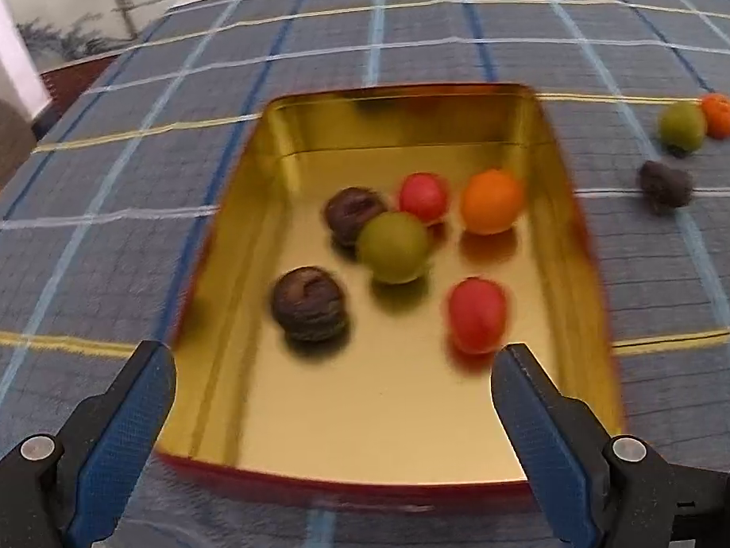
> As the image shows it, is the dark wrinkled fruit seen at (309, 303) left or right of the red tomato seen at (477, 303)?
left
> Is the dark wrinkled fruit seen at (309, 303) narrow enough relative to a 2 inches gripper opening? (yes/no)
yes
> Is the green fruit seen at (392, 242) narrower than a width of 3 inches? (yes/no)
yes
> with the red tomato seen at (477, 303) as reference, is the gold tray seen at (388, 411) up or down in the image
down
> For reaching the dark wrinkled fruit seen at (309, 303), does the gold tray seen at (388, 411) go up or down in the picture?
up
